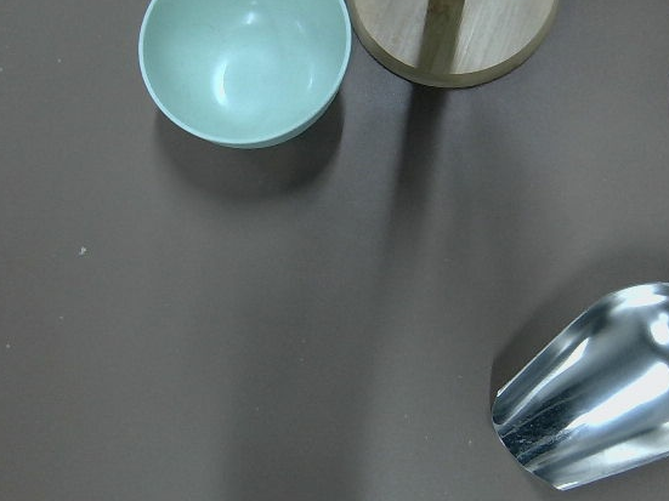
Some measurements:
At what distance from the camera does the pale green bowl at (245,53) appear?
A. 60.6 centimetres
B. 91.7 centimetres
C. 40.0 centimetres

C.

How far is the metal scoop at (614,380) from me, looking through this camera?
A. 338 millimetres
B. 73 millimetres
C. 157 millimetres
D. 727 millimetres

A.

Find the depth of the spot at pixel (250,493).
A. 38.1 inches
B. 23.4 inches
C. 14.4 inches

C.

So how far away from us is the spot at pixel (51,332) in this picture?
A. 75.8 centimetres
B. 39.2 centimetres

B.

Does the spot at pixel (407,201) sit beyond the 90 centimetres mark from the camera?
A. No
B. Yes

A.

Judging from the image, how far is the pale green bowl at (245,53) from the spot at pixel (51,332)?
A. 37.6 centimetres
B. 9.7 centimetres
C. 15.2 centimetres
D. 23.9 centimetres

D.

